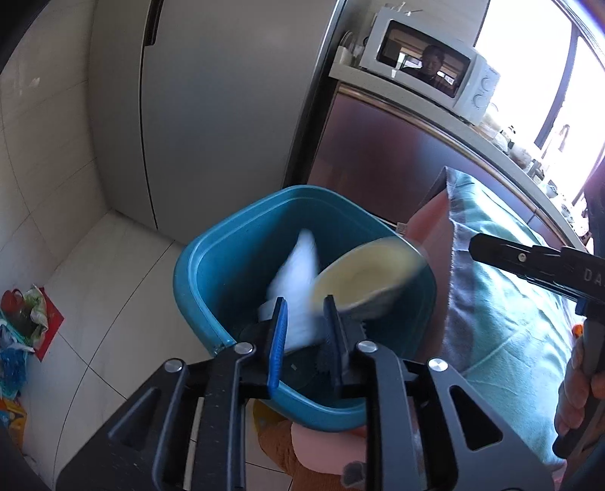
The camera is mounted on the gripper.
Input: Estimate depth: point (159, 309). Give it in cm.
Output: Approx. 72.4 centimeters
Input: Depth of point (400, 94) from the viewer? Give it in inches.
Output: Approx. 16.9 inches
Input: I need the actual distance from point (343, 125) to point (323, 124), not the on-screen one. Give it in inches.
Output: Approx. 2.1 inches
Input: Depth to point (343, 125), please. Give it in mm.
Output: Approx. 530 millimeters
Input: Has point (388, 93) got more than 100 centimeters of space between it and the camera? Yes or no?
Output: No
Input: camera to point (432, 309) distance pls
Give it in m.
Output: Approx. 0.180 meters
